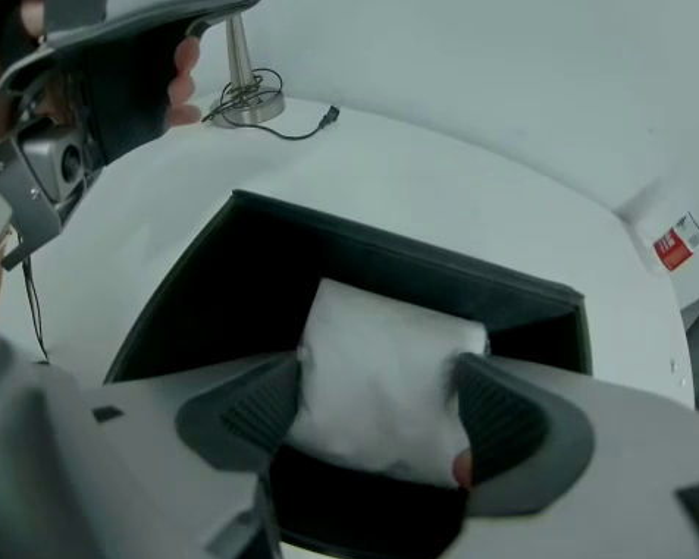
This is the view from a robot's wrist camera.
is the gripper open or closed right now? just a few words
partly open, around a white object
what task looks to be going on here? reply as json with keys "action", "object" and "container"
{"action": "picking up or placing", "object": "white soft-looking pack", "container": "black box"}
How far away from the viewer does the spot at pixel (x=408, y=135) sit, in inches? Number only.
12.3
From where the camera stands, is the spot at pixel (x=282, y=137) or the white tissue pack at (x=381, y=370) closer?
white tissue pack at (x=381, y=370)
Nearer to camera: the spot at pixel (x=247, y=368), or the spot at pixel (x=251, y=188)?
spot at pixel (x=247, y=368)
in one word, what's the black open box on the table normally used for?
storage
How much distance separates the camera from the spot at pixel (x=530, y=207), in inches? Number only.
9.6
